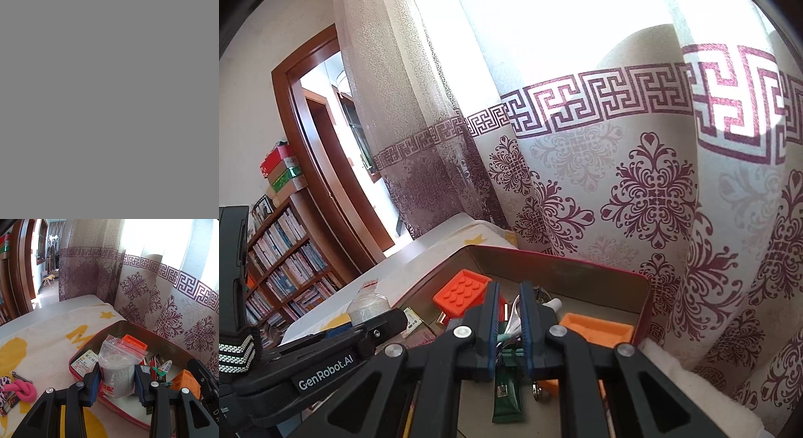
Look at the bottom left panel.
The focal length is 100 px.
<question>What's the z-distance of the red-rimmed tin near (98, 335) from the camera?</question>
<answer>Depth: 21.7 cm.</answer>
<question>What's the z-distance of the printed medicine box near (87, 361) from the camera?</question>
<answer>Depth: 17.3 cm.</answer>
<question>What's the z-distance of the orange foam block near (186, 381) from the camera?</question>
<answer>Depth: 13.6 cm.</answer>
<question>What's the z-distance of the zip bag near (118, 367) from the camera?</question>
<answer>Depth: 8.7 cm.</answer>
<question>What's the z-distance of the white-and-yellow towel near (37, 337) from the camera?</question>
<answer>Depth: 26.9 cm.</answer>
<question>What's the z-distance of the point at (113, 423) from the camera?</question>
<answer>Depth: 12.4 cm.</answer>
